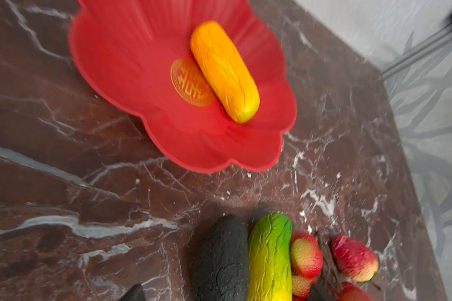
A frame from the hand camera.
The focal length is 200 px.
Could you tell me the width of the yellow fruit at pixel (x=216, y=53) in millimetres? A rough figure will do. Tell me briefly.
Looks like 48 millimeters.

Which one is more in the foreground, the strawberry at pixel (x=357, y=262) or the yellow fruit at pixel (x=216, y=53)? Tell me briefly.
Closer: the yellow fruit

Looking at this photo, what's the depth of the fruit bowl in millimetres? A rough figure will do. Answer in a sentence.
The fruit bowl sits about 213 millimeters away.

Distance of the yellow fruit at pixel (x=216, y=53) relative to the strawberry at pixel (x=357, y=262) in millimetres? A rough figure will do. Tell me briefly.
~325 millimeters

